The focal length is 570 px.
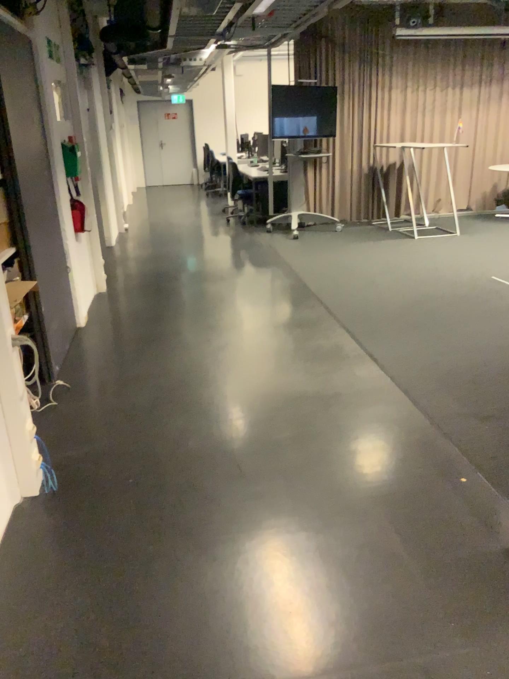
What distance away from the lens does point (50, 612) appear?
1.84 metres

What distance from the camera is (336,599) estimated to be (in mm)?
1851

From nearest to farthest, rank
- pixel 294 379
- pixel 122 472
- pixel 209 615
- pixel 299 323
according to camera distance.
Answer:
pixel 209 615, pixel 122 472, pixel 294 379, pixel 299 323

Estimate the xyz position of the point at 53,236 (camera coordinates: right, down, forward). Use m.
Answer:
(-1.34, -0.64, 3.78)

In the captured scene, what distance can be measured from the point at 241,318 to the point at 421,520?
2.57 meters

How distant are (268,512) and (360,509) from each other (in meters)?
0.37

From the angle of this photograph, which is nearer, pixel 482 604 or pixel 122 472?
pixel 482 604

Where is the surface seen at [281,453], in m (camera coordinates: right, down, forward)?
(0.13, 0.57, 2.68)

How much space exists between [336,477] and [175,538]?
0.76 meters

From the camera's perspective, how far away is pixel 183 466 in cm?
260

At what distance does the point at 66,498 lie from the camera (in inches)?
94.6

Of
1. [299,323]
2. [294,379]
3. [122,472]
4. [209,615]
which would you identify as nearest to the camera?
[209,615]

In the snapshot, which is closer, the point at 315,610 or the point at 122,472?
the point at 315,610

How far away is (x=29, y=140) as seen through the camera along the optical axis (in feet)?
10.8

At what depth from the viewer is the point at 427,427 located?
286cm

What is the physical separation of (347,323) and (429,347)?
70 centimetres

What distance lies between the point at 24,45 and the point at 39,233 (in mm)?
1065

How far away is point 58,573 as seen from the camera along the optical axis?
200cm

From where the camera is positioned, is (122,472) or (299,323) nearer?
(122,472)

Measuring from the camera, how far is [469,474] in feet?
8.05

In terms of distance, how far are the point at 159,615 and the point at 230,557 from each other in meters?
0.33

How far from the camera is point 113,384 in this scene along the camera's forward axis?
344 centimetres

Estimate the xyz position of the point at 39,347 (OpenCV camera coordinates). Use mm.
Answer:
(-1084, 78, 2875)
